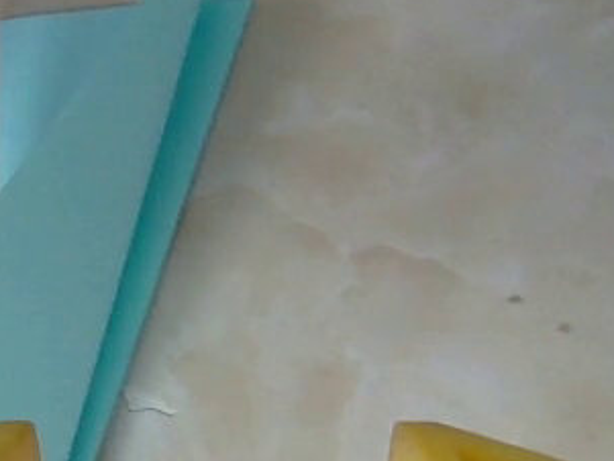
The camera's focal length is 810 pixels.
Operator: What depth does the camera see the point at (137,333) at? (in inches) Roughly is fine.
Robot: 7 inches
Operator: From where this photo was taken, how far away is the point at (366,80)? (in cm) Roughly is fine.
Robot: 14 centimeters
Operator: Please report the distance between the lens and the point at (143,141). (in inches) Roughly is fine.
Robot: 7 inches
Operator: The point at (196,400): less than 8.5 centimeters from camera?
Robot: No
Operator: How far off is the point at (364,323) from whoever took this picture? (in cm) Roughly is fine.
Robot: 15 centimeters
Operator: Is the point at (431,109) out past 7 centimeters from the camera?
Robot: Yes
